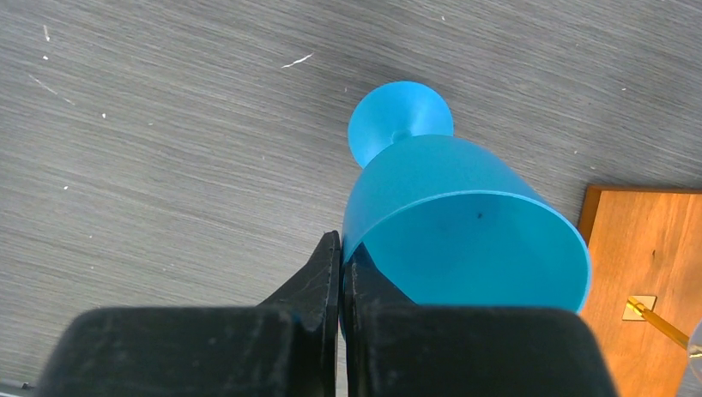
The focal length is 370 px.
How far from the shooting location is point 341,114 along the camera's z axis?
0.961ft

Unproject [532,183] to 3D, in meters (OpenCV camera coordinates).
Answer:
(0.153, -0.013, 0.311)

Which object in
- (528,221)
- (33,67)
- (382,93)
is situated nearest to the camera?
(528,221)

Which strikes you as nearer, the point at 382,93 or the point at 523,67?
the point at 382,93

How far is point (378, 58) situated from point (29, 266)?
35.3cm

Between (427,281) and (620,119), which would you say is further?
(620,119)

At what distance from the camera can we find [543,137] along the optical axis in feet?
0.98

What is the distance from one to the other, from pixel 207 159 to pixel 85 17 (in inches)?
5.18

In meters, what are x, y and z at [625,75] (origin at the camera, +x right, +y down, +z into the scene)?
(0.214, -0.096, 0.287)

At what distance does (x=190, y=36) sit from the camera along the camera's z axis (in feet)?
0.90

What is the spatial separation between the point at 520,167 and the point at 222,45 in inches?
10.04

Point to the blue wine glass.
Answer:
(431, 191)

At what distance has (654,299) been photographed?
0.32 meters

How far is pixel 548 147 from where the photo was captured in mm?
303

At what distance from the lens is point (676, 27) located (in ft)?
0.91

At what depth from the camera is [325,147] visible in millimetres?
300

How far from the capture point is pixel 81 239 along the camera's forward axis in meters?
0.32

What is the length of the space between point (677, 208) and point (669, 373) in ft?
0.54
